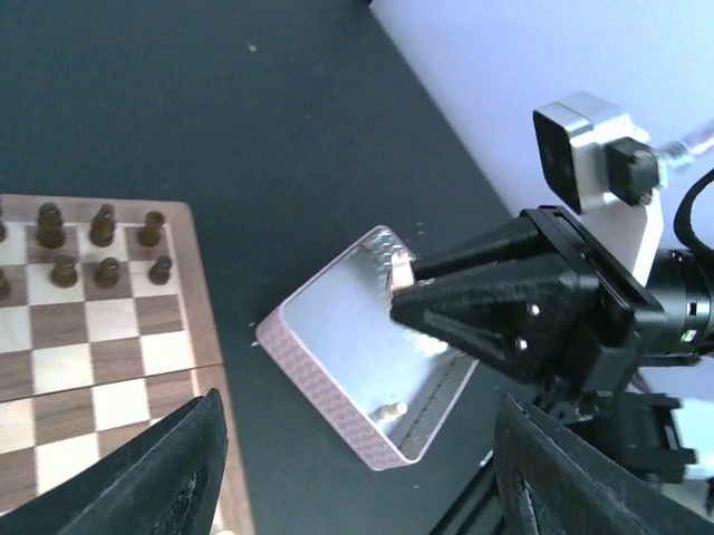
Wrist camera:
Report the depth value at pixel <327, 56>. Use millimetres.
From where the picture was taken, pixel <327, 56> is about 627 mm away.
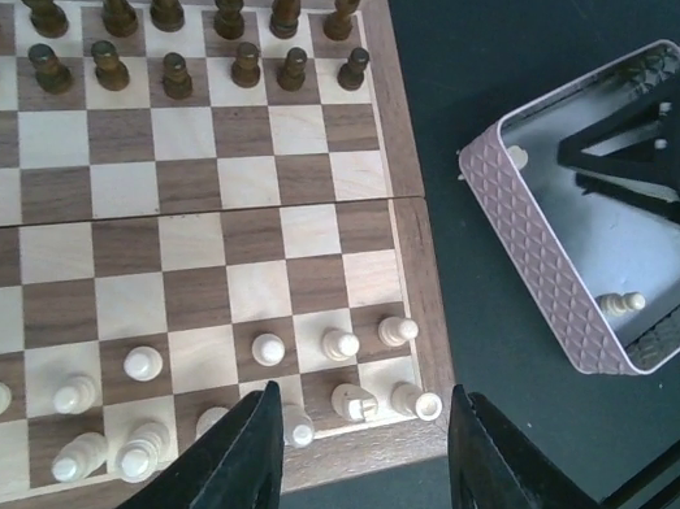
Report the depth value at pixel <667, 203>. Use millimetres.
From where the picture was taken, pixel <667, 203> is about 281 mm away.
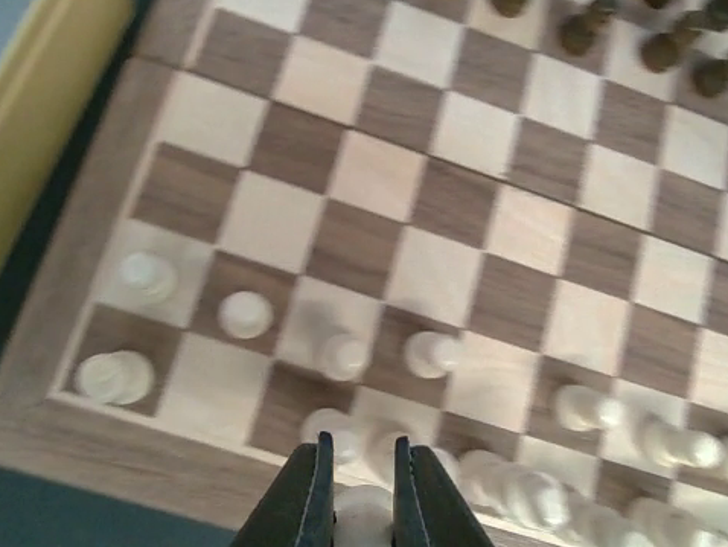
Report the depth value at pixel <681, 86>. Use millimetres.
From where the picture was taken, pixel <681, 86> is about 248 mm away.
